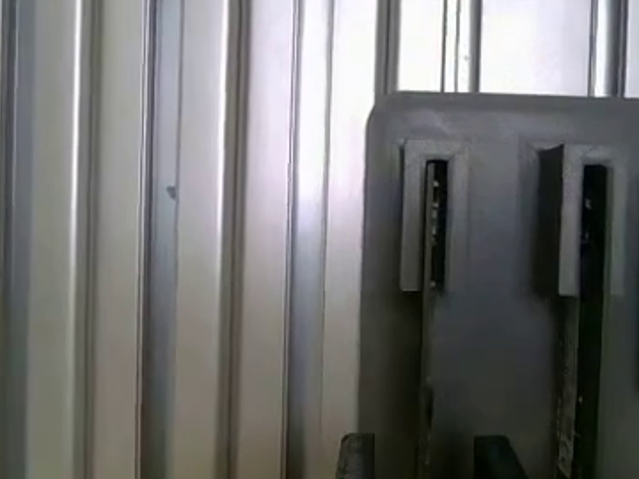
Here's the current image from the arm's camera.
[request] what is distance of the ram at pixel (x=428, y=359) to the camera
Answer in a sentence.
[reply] The estimated depth of the ram at pixel (x=428, y=359) from the camera is 17.8 cm.
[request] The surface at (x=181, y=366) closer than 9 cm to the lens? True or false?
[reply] false
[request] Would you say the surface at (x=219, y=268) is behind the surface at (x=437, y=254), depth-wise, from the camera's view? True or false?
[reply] true
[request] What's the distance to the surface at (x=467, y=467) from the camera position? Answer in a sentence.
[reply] Seen from the camera, the surface at (x=467, y=467) lies at a depth of 18.0 cm.
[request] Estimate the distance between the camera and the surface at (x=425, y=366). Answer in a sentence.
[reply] The surface at (x=425, y=366) has a depth from the camera of 17.7 cm.
